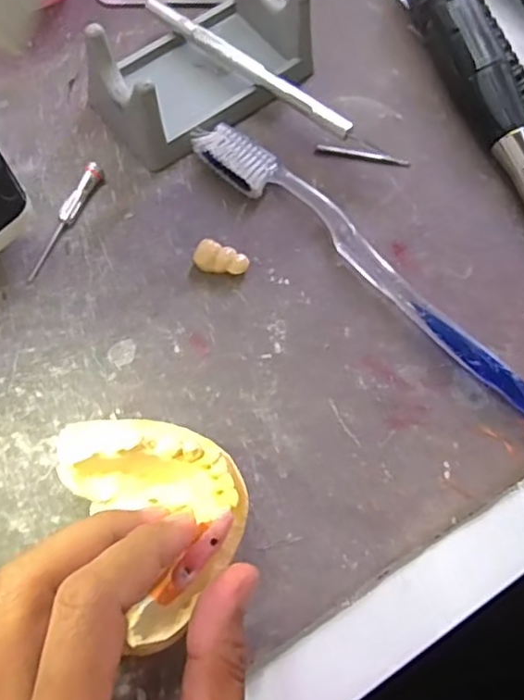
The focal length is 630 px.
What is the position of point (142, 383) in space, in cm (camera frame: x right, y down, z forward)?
(-4.8, 1.3, 24.9)

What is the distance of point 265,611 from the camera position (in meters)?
0.220

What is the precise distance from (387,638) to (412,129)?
0.222 metres

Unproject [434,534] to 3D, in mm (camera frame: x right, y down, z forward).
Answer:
(64, 69, 233)

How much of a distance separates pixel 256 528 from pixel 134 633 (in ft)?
0.201

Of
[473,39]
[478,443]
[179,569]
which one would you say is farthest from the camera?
[473,39]

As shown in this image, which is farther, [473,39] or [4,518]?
[473,39]

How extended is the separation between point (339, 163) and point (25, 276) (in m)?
0.148

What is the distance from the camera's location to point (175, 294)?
26.2cm

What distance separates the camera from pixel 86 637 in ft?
0.495

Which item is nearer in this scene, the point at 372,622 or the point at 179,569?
the point at 179,569

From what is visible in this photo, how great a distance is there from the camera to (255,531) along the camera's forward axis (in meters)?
0.229

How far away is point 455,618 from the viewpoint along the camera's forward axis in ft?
0.737

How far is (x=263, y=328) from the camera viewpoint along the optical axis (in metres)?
0.259

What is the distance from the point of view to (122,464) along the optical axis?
21.5cm

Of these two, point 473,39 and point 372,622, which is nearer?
point 372,622

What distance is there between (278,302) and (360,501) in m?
0.087

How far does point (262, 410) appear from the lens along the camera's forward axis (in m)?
0.246

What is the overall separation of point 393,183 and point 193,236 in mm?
94

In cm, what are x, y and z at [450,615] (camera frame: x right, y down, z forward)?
(6.8, 9.5, 22.5)

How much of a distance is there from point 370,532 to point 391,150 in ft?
0.569

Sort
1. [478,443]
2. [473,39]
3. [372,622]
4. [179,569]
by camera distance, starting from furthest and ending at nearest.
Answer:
[473,39]
[478,443]
[372,622]
[179,569]

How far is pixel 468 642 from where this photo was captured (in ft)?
1.419
